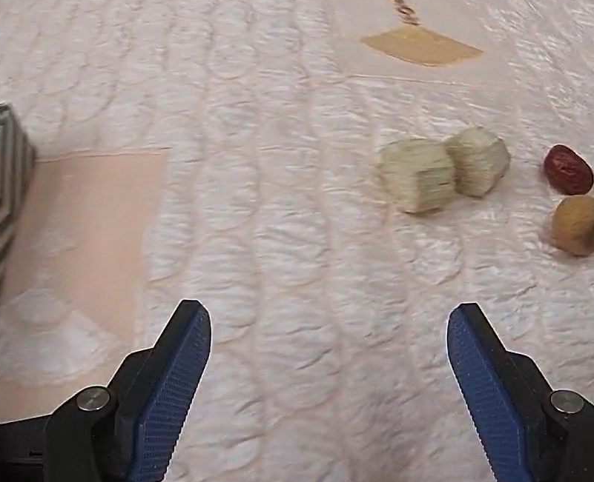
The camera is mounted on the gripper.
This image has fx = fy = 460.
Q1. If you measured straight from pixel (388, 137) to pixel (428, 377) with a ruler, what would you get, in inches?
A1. Just about 4.5 inches.

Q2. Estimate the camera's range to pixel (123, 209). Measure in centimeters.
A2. Somewhere near 18.9 centimeters.

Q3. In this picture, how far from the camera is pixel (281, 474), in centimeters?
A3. That's 13.6 centimeters.

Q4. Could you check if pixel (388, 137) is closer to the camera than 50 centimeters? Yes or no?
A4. Yes

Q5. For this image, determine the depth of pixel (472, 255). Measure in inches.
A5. The depth is 7.0 inches.

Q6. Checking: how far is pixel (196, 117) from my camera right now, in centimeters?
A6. Pixel (196, 117) sits about 21.9 centimeters away.

